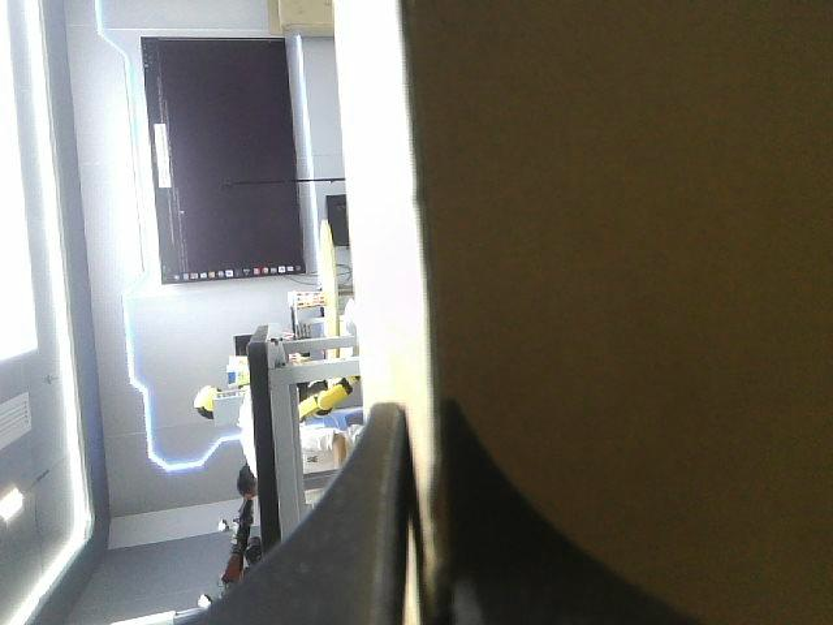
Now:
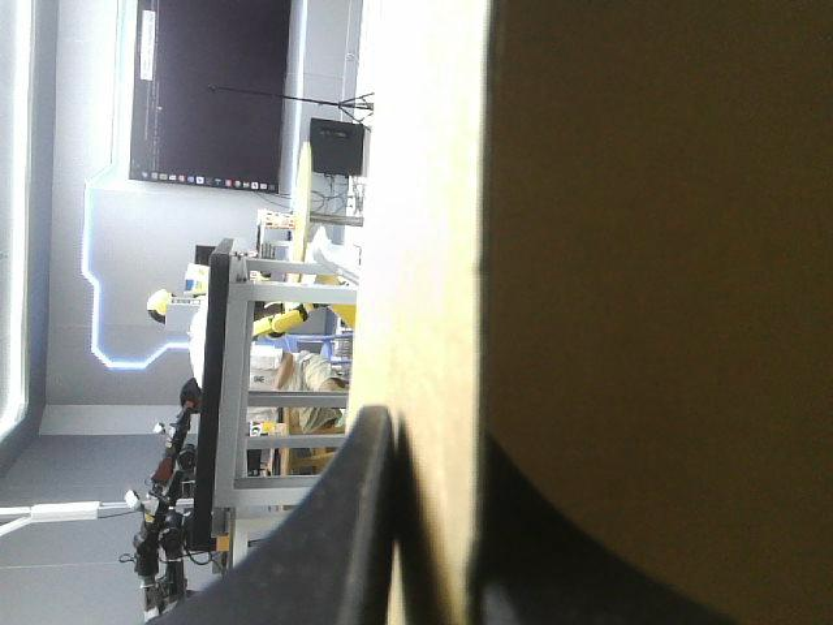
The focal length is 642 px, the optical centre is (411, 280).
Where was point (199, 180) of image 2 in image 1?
[229, 273]
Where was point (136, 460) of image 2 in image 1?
[204, 562]
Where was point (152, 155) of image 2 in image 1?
[181, 257]
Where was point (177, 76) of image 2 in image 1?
[194, 179]
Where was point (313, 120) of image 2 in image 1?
[328, 197]
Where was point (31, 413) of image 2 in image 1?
[98, 529]
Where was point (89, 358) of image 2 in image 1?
[147, 465]
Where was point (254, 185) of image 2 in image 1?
[281, 269]
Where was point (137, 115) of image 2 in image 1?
[162, 222]
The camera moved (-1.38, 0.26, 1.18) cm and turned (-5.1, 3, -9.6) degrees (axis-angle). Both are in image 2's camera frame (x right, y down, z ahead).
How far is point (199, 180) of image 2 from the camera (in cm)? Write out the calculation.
Same point in image 1: (229, 273)
Lens distortion: small
With the camera's turn undone = (229, 273) rotated by (5.1, -3, 9.6) degrees = (199, 181)
Disparity in y = 181 - 180 = 1 px, too small to triangulate
Depth by eye ≈ 497.3 cm
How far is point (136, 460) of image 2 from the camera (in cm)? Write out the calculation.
Same point in image 1: (204, 562)
Lens distortion: small
With the camera's turn undone = (204, 562) rotated by (5.1, -3, 9.6) degrees = (134, 461)
Disparity in x = 134 - 136 = -2 px, too small to triangulate
Depth by eye ≈ 457.5 cm
